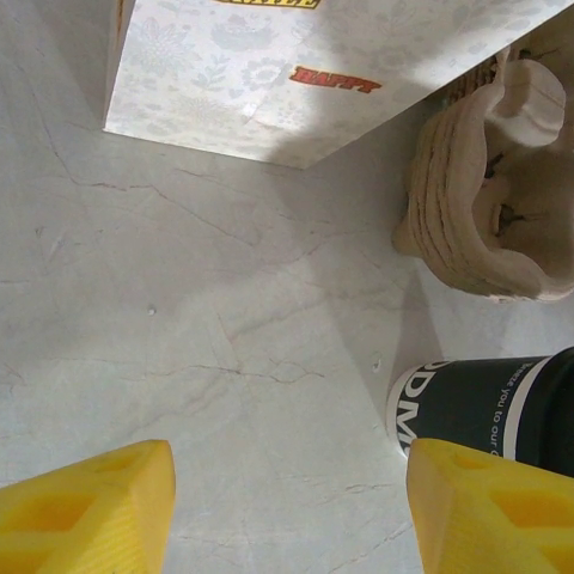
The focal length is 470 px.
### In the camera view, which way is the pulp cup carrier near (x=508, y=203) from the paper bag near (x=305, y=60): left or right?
Right

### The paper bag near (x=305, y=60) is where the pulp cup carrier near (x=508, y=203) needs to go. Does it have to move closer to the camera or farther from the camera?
Closer

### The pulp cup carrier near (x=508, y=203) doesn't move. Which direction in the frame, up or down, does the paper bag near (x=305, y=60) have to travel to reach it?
Down

